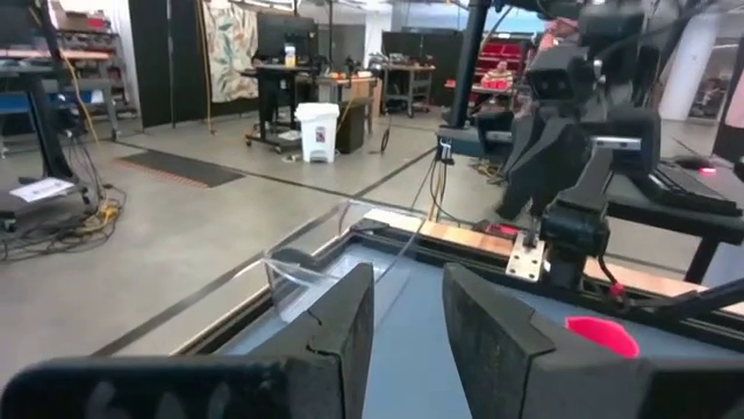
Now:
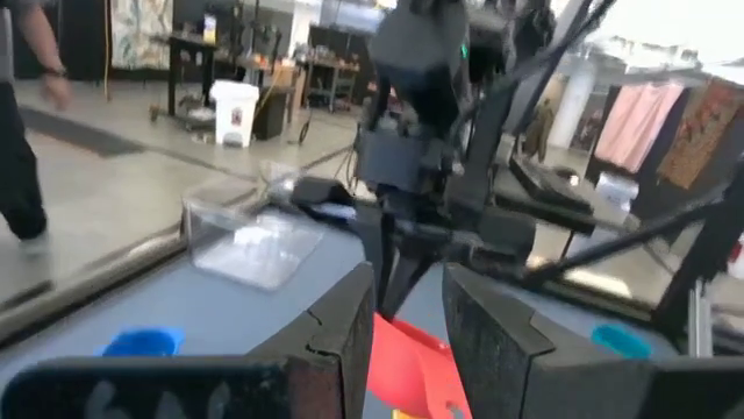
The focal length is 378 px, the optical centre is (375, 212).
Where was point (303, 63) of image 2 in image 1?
[379, 72]
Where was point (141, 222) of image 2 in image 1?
[244, 245]
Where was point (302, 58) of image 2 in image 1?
[378, 67]
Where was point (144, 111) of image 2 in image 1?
[241, 139]
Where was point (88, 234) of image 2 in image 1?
[202, 259]
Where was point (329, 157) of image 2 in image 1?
[412, 162]
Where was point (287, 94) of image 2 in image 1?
[366, 106]
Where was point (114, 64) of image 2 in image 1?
[214, 100]
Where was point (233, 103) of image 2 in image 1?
[316, 122]
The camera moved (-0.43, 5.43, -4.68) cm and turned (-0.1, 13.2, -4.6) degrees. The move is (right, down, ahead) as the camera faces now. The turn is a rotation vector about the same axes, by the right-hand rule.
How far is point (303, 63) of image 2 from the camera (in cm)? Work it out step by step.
In image 1: (379, 72)
Lens distortion: small
Corrected for the turn = (379, 72) rotated by (0.1, -13.2, 4.6) degrees = (302, 66)
Shift in y = 66 − 63 = 3 px, too small to triangulate
Depth by eye ≈ 539.7 cm
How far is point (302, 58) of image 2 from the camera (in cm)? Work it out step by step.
In image 1: (378, 67)
Lens distortion: small
Corrected for the turn = (378, 67) rotated by (0.1, -13.2, 4.6) degrees = (302, 60)
Shift in y = 60 − 58 = 2 px, too small to triangulate
Depth by eye ≈ 533.0 cm
